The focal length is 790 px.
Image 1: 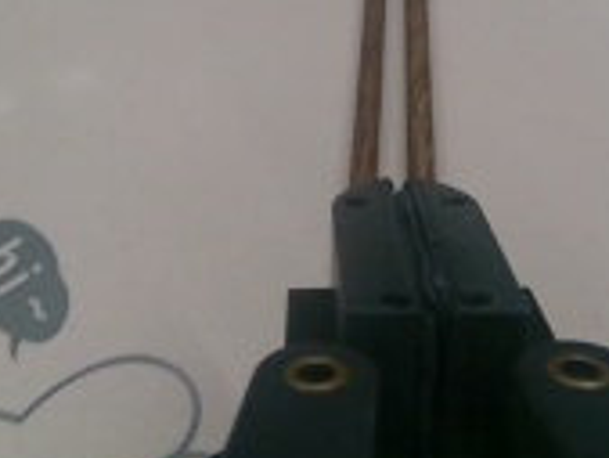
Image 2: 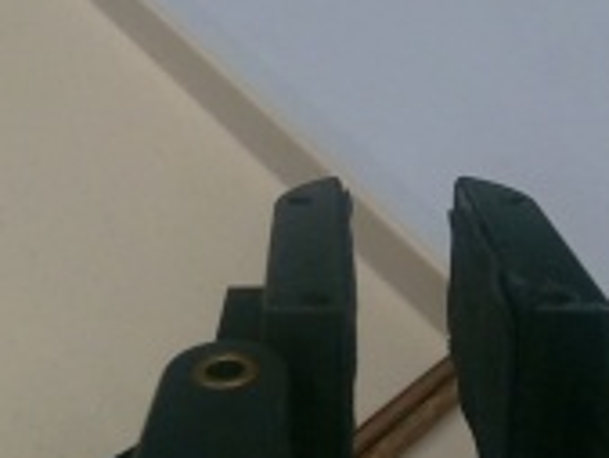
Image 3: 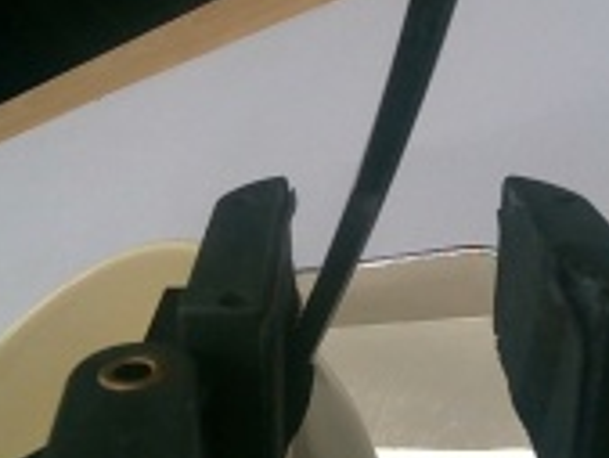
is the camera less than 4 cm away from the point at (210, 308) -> No.
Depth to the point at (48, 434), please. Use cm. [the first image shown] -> 15.0
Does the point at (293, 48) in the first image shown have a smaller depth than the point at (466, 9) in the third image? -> Yes.
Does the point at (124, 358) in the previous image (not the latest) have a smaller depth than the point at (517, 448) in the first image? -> No.
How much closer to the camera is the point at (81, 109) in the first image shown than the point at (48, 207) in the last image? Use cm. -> 22.1
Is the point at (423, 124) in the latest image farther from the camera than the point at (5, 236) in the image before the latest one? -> Yes.
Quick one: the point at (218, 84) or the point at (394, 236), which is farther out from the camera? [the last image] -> point at (218, 84)
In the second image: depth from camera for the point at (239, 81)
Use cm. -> 21.2
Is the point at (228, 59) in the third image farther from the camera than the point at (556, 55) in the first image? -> Yes.
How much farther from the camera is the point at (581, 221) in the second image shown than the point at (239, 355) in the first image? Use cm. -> 5.0
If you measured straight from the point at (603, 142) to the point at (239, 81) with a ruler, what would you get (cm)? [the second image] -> 10.6
